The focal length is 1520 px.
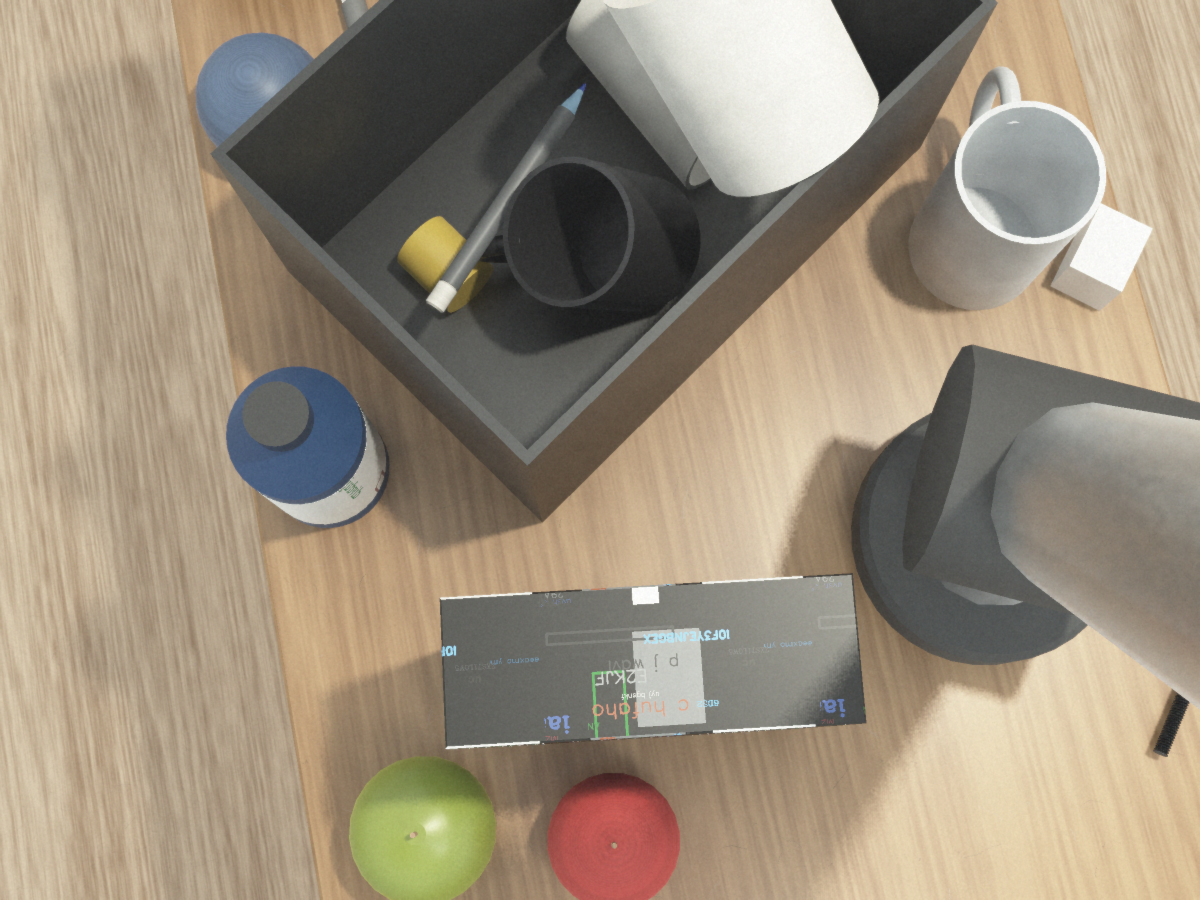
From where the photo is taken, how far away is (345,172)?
789 mm

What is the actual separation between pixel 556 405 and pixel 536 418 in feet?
0.043

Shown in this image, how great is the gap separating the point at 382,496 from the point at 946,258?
323mm

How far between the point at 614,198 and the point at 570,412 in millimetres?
204

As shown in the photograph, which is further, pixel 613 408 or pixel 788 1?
pixel 613 408

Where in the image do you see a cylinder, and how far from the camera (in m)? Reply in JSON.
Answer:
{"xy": [436, 258], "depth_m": 0.804}

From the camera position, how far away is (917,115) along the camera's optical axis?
75.6cm

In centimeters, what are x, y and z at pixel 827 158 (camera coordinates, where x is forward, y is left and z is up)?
(66.4, -9.9, 12.7)

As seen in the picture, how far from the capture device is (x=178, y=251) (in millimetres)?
1493

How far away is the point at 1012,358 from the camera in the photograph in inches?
25.44

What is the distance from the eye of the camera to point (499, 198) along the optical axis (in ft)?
2.527

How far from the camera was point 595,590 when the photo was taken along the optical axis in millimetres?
597

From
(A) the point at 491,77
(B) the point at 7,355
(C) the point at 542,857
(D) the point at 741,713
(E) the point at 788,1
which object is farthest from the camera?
(B) the point at 7,355

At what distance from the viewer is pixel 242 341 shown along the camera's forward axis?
32.82 inches

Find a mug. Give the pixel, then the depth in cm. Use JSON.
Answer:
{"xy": [590, 234], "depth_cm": 82.4}

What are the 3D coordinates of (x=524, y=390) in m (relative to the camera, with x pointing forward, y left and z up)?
(0.825, 0.041, 0.032)

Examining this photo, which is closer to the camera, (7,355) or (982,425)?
(982,425)

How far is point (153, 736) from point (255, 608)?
148 mm

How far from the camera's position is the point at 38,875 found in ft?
4.530
